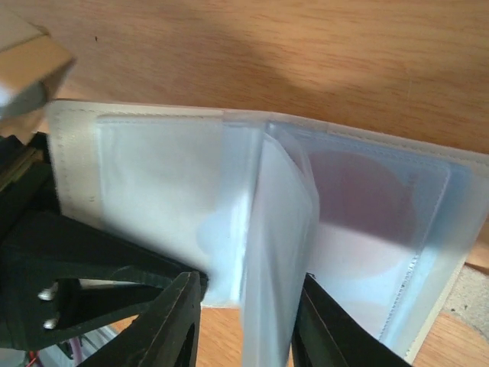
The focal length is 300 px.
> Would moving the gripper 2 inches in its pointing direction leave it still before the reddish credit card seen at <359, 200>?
No
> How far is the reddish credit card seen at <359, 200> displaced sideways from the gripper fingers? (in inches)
1.8 to the right
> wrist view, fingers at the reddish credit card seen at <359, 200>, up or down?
up
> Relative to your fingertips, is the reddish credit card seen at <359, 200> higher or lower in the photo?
Higher
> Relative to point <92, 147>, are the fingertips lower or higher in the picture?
Lower
